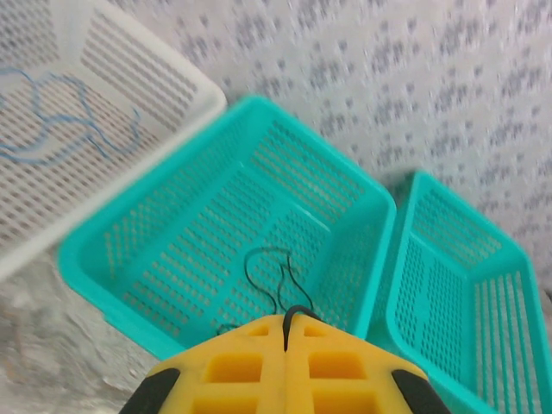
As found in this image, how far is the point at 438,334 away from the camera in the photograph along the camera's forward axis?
20.65 inches

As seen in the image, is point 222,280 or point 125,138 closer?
point 222,280

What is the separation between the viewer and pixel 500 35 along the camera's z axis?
417 millimetres

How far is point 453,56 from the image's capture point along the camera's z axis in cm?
44.1

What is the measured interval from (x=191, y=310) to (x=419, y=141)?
1.399 feet

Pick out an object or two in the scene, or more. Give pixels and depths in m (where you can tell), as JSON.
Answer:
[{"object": "white basket", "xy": [199, 81], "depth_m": 0.439}, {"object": "black cable", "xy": [275, 274]}, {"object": "teal basket", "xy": [147, 182], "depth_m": 0.311}]

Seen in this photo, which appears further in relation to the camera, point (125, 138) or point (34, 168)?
point (125, 138)

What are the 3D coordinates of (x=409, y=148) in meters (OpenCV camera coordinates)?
(0.213, -0.097, 0.557)

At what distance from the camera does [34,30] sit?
1.357 ft

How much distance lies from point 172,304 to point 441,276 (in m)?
0.480

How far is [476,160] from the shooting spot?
559 mm

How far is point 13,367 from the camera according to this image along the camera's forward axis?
27.5 cm

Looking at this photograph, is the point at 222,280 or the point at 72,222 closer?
the point at 72,222

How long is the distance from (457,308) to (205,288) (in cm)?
44.6

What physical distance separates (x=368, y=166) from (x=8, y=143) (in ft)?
1.666

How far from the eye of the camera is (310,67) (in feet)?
1.559

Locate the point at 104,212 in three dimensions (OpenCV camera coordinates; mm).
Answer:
(-143, 4, 275)

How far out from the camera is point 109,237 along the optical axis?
0.288 meters
